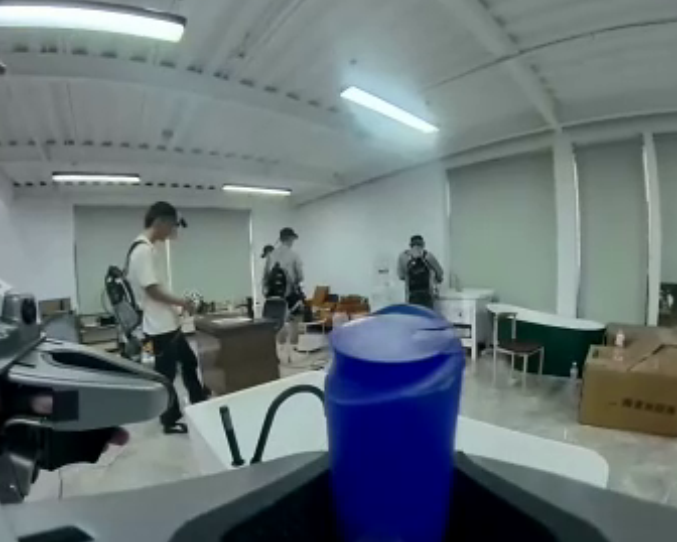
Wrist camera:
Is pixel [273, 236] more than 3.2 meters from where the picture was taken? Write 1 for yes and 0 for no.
1

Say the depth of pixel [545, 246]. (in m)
Pixel [545, 246] is at a depth of 3.14 meters.

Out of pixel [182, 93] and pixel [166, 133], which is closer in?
Of the two, pixel [182, 93] and pixel [166, 133], the one nearest the camera is pixel [182, 93].

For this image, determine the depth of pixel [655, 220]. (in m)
Pixel [655, 220] sits 2.07 meters from the camera.

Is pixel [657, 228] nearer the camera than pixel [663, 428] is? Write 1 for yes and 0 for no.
0

